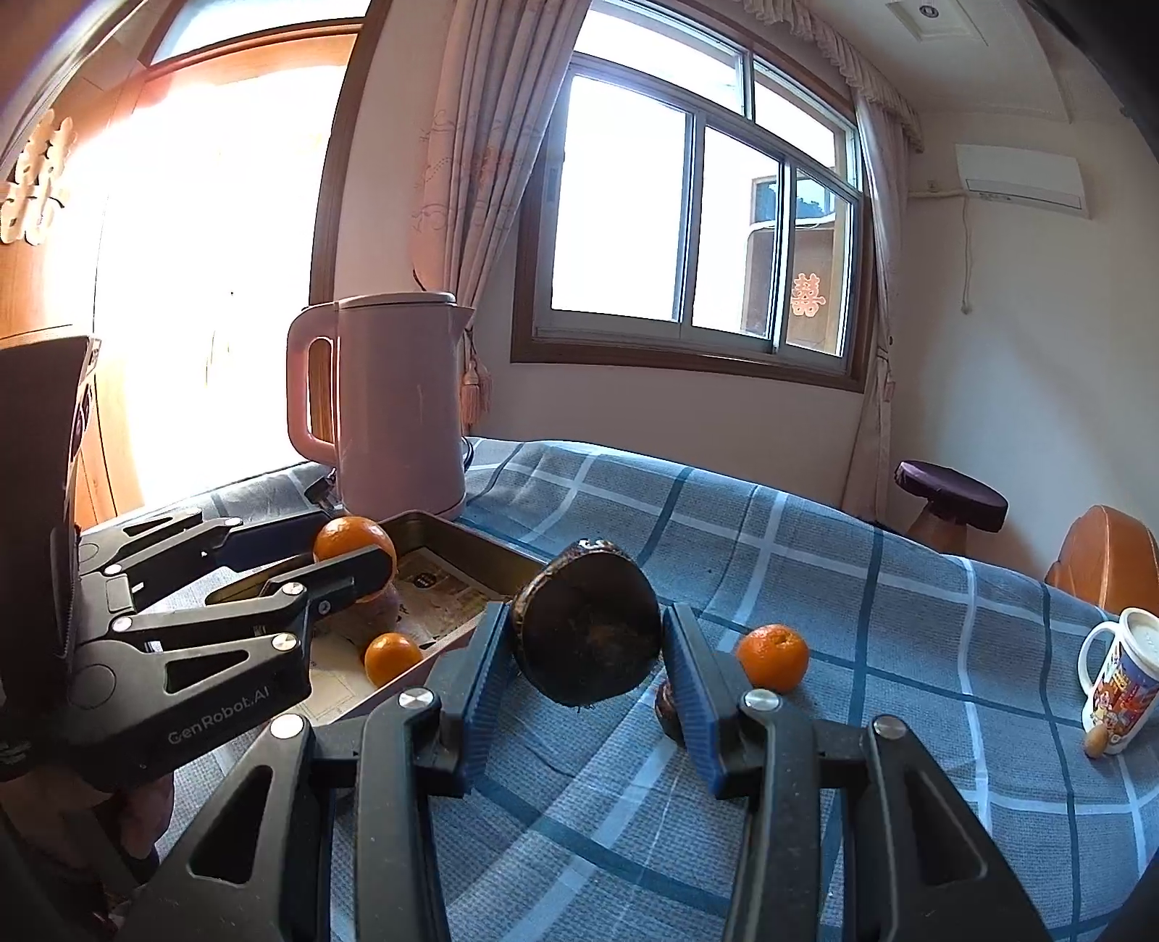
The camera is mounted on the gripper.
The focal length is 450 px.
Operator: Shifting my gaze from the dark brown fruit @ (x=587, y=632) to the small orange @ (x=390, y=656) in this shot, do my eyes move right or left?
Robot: left
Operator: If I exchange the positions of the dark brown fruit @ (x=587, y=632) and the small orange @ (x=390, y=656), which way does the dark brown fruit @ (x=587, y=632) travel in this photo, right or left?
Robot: left
